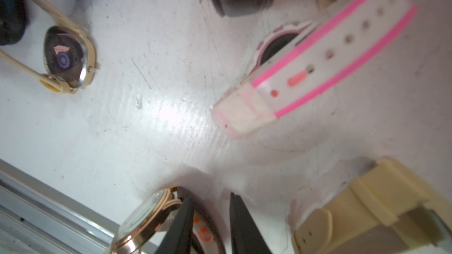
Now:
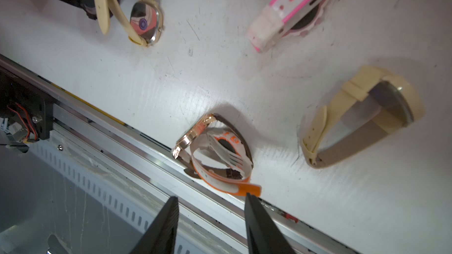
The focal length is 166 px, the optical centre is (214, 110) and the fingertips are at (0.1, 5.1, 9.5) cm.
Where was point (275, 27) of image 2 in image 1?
[263, 121]
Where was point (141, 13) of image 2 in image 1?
[61, 42]
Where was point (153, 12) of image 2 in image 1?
[78, 45]
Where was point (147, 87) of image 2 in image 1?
[79, 144]
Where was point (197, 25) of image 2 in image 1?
[147, 68]
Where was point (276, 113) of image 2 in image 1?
[259, 193]
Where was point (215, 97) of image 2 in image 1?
[175, 165]
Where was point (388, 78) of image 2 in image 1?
[431, 205]
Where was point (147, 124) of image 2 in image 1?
[82, 191]
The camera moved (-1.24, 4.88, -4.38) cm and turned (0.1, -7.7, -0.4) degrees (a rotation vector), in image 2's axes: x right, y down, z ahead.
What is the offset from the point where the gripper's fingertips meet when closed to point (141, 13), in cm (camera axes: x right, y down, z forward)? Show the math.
Same point in image 1: (61, 42)
Lens distortion: small
Corrected for the turn = (61, 42) rotated by (-0.1, 7.7, 0.4) degrees = (98, 48)
Shift in x = 98 - 141 = -43 px
Pixels from centre = 98 - 214 = -116 px
Depth = (focal length · move right - pixels from centre · move ahead) / shift = (166 · (-1.24) - (-116) · (-4.38)) / (-43) = (-205.84 - 508.08) / (-43) = -713.92 / (-43) = 16.6 cm
Right of the camera ≈ -7.3 cm
Down from the camera ≈ -9.1 cm
Offset = (right, down, depth) - fingertips = (-7.3, -9.1, 16.6) - (0.1, 5.1, 9.5) = (-7.4, -14.2, 7.1) cm
Would closing now pinch that exact spot? no
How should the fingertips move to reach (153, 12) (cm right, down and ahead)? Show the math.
Same point in image 1: (78, 45)
Lens distortion: small
Corrected for the turn = (78, 45) rotated by (-0.1, 7.7, 0.4) degrees = (112, 50)
Shift in x = 112 - 153 = -41 px
Pixels from centre = 112 - 214 = -102 px
Depth = (focal length · move right - pixels from centre · move ahead) / shift = (166 · (-1.24) - (-102) · (-4.38)) / (-41) = (-205.84 - 446.76) / (-41) = -652.6 / (-41) = 15.9 cm
Right of the camera ≈ -5.9 cm
Down from the camera ≈ -8.7 cm
Offset = (right, down, depth) - fingertips = (-5.9, -8.7, 15.9) - (0.1, 5.1, 9.5) = (-6.0, -13.8, 6.4) cm
Would closing now pinch that exact spot? no
